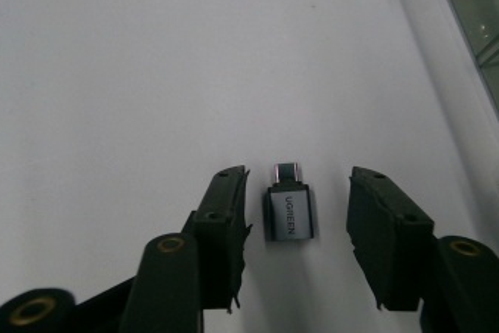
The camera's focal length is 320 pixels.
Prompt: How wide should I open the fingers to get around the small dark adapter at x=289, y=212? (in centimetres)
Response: 1.4 centimetres

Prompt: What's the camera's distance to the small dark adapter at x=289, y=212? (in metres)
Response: 0.107 metres

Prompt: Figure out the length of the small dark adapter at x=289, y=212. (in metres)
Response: 0.026 metres

